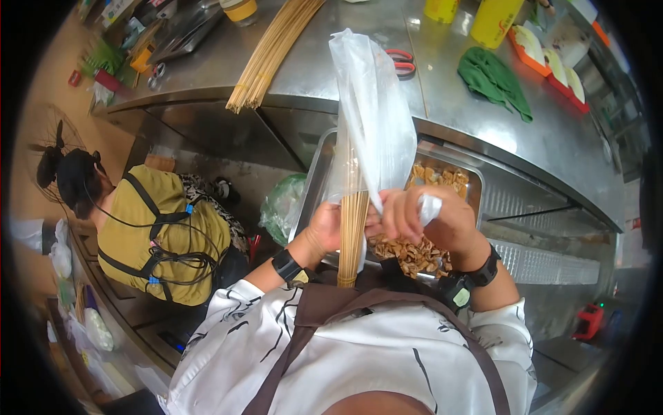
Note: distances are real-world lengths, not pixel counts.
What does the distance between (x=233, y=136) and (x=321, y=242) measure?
3.398 ft

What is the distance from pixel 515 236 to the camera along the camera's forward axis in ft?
3.259

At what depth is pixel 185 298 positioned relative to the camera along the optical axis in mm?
509

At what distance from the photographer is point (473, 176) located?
16.45 inches

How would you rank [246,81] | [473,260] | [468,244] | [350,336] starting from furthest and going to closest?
1. [246,81]
2. [473,260]
3. [468,244]
4. [350,336]

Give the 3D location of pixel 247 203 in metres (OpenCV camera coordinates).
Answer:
(-0.516, 0.016, 1.199)

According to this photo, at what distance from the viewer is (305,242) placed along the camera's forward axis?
1.117 feet

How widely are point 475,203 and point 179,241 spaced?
0.765 meters

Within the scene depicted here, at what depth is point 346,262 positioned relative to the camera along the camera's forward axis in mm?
301

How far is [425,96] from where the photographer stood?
319 mm

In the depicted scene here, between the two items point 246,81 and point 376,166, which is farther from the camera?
point 246,81

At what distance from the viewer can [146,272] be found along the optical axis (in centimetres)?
39.1

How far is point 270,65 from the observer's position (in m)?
0.336

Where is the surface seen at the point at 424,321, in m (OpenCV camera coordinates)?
(0.094, 0.125, 0.181)

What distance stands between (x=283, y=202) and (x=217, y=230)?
0.913ft

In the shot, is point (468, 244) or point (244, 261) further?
point (244, 261)

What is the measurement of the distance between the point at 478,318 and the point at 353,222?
0.832ft

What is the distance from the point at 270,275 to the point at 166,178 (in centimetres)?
51.6

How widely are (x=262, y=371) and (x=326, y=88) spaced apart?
0.409 metres

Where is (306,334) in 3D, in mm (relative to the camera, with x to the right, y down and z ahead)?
(-26, 128, 174)

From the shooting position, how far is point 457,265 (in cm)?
24.0

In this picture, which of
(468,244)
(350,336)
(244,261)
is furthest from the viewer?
(244,261)
